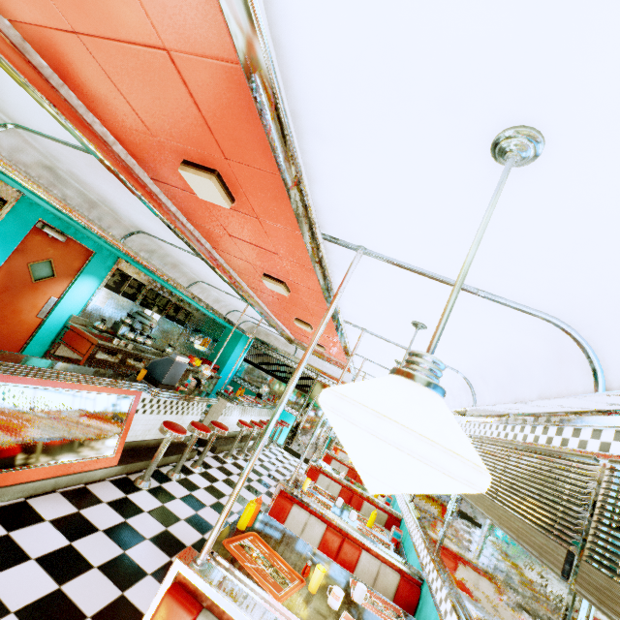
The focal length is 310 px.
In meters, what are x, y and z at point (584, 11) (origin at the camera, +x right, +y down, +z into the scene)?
(0.58, -0.64, 0.66)

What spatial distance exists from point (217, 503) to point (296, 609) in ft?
10.6

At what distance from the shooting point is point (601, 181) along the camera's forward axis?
0.96 meters

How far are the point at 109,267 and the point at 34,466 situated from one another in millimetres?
4133

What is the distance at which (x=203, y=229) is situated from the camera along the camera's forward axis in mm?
3770

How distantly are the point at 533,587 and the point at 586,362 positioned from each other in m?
1.23

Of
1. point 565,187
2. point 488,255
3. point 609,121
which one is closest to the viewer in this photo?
point 609,121

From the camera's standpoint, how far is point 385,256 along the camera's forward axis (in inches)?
78.7

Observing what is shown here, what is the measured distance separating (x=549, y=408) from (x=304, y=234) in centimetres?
188

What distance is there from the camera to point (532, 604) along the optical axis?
1601 mm

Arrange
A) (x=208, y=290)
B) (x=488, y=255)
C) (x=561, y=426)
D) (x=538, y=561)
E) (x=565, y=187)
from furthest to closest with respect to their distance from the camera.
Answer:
(x=208, y=290), (x=561, y=426), (x=538, y=561), (x=488, y=255), (x=565, y=187)

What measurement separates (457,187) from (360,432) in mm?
1074

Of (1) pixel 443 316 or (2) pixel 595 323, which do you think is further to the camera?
(2) pixel 595 323

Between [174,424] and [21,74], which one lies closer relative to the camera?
[21,74]

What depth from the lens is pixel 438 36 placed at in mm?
823

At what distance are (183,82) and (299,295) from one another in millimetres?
3037

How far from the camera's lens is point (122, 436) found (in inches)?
159

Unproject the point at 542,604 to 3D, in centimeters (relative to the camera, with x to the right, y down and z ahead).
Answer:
(115, 146, 154)

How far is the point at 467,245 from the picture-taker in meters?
1.53

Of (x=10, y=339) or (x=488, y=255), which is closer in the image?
(x=488, y=255)

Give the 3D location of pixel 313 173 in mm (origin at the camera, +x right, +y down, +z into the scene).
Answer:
(18, -703, 1601)

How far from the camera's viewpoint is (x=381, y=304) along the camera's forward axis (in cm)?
285

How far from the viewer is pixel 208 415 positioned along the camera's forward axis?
688 cm
